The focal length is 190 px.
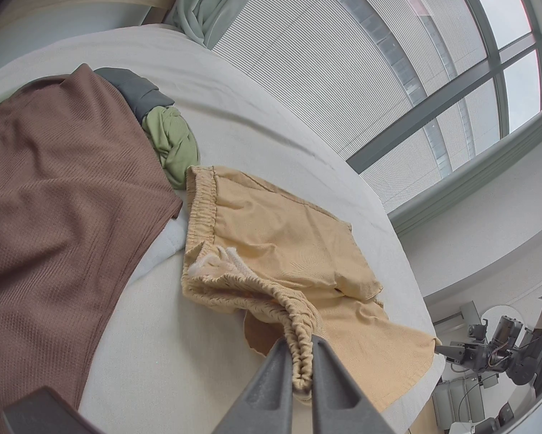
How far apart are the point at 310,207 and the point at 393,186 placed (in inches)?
60.38

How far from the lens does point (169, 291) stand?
16.7 cm

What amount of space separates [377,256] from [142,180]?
0.692m

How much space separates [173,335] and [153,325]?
2.0 centimetres

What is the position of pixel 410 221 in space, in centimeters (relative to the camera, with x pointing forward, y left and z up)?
(163.0, -145.6, -0.9)

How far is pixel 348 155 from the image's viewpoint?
1.420 m

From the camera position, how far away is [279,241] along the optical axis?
0.903 ft

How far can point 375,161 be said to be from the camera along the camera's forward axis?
1.330m

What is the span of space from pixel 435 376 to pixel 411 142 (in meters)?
1.574

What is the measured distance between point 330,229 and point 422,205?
1.693 meters

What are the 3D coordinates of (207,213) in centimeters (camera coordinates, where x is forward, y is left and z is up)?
(21.1, 7.3, 0.5)

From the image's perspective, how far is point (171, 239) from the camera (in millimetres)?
186

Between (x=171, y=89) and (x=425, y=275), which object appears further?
(x=425, y=275)

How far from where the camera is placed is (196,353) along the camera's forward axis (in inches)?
5.67

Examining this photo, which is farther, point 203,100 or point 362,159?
point 362,159

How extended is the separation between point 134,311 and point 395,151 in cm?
170.7

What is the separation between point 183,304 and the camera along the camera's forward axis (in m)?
0.168

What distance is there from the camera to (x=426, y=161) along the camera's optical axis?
129.7cm

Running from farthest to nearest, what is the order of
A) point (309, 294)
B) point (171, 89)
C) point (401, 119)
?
point (401, 119) > point (171, 89) > point (309, 294)

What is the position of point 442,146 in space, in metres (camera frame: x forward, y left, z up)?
(1.167, -1.447, 0.676)

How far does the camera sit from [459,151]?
45.78 inches

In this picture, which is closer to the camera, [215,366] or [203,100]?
[215,366]

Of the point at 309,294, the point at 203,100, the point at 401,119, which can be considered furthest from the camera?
the point at 401,119
